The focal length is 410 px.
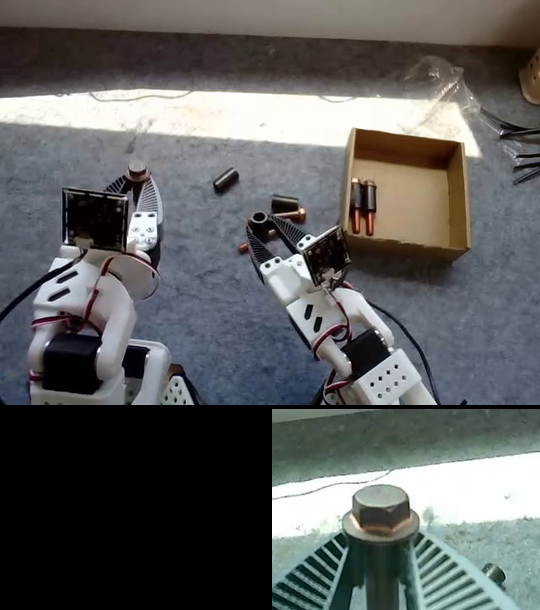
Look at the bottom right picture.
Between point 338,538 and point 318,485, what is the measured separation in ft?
1.01

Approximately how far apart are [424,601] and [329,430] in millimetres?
421

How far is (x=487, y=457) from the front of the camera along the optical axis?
17.09 inches

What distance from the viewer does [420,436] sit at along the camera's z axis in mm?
468

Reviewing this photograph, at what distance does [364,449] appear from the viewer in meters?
0.46

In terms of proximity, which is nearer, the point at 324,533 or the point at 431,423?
the point at 324,533

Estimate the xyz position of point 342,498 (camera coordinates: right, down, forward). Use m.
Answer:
(-0.064, -0.011, 0.411)

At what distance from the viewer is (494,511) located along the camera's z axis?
0.38 metres

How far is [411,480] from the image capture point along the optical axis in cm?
42.0

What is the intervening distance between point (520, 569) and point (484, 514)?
0.06 m

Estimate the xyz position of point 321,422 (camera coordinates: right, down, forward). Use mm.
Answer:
(-106, -108, 503)

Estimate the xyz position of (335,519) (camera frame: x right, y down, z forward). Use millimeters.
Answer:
(-67, 10, 392)

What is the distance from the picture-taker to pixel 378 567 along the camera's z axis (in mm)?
121

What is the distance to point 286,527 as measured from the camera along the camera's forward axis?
39.1 centimetres

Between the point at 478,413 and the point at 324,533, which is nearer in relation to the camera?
the point at 324,533

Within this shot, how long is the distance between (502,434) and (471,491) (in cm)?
9.6

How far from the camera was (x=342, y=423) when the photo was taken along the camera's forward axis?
0.50 meters

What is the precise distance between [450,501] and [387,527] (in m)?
0.28

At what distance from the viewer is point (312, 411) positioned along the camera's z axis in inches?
19.88
